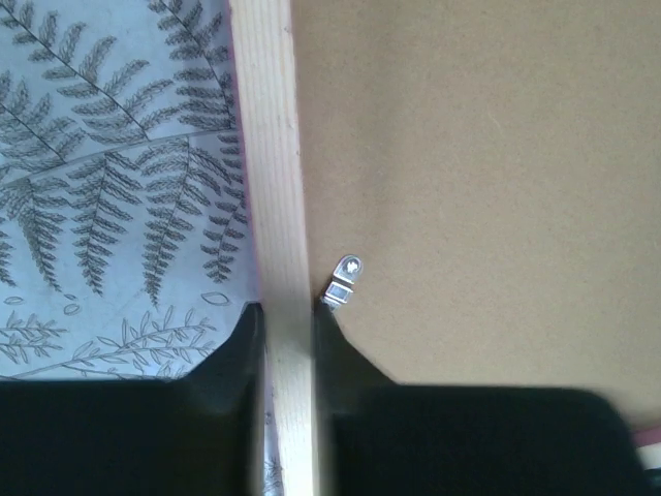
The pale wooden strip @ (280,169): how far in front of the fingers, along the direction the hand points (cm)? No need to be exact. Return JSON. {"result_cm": 2}
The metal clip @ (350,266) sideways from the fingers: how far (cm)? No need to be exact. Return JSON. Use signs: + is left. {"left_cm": -2}
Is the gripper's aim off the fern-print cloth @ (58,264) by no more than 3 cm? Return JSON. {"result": false}
